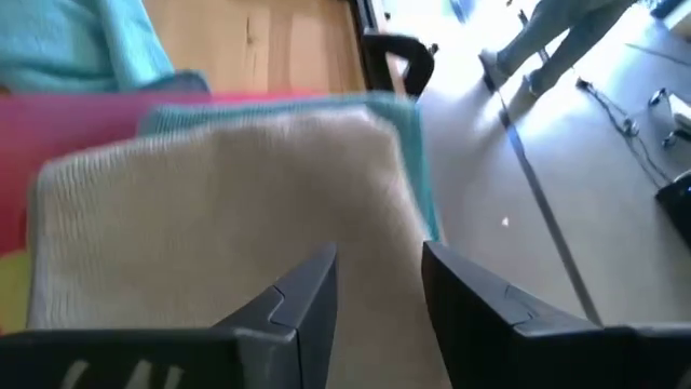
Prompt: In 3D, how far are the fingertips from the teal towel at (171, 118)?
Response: I'd put it at 12.5cm.

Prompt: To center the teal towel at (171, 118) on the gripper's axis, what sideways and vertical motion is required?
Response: Go 9.6cm to the left and 3.2cm up.

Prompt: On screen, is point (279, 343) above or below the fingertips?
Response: Point (279, 343) appears below the fingertips in the image.

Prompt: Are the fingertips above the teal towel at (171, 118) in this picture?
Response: No.

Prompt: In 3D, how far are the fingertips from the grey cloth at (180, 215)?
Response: I'd put it at 8.2cm.

